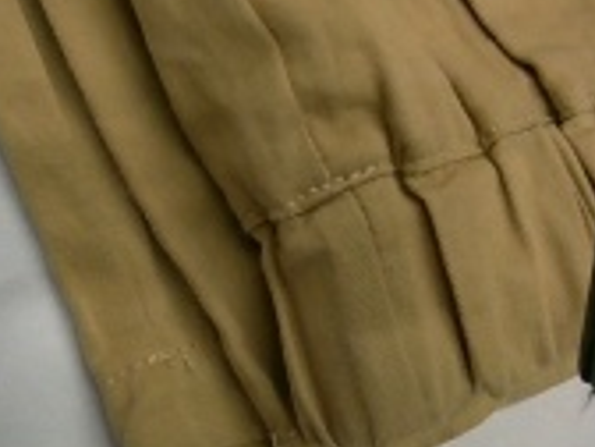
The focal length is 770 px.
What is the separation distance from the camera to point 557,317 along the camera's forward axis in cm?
13.5

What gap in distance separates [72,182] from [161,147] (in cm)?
1.6

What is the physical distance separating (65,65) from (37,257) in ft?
0.11

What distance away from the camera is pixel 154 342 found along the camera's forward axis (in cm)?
12.5

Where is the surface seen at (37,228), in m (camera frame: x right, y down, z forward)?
(-0.043, 0.001, 0.122)

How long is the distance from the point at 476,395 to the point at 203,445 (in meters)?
0.04

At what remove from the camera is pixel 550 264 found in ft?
0.45

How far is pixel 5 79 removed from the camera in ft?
0.40

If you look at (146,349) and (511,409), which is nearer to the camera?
(146,349)

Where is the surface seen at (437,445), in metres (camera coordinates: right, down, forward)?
(0.027, 0.043, 0.154)

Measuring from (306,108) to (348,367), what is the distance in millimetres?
40

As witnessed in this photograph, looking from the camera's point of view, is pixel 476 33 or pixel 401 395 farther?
pixel 476 33

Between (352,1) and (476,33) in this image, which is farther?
(476,33)

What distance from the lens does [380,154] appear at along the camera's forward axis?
0.12m

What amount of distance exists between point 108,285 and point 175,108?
0.03 metres

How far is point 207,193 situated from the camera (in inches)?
5.14

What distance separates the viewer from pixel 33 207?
120mm

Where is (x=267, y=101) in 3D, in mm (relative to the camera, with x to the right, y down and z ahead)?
(-5, -19, 118)

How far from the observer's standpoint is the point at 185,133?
12.6 centimetres

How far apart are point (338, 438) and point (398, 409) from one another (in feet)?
0.04

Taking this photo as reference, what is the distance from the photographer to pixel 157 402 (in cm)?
12.2
